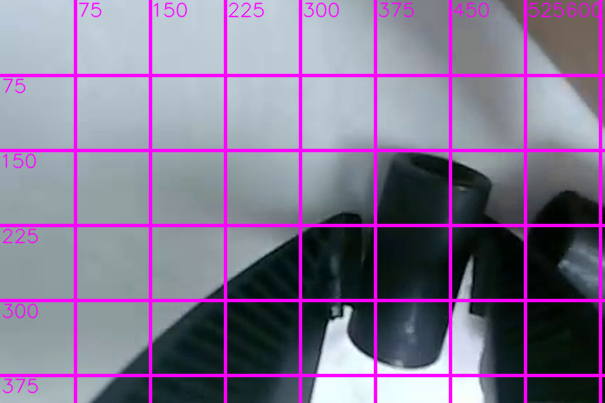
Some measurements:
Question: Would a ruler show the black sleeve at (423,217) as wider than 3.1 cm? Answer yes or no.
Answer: No.

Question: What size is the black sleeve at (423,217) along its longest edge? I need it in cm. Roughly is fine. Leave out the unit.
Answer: 4

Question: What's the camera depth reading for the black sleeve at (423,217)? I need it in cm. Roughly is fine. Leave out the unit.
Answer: 12

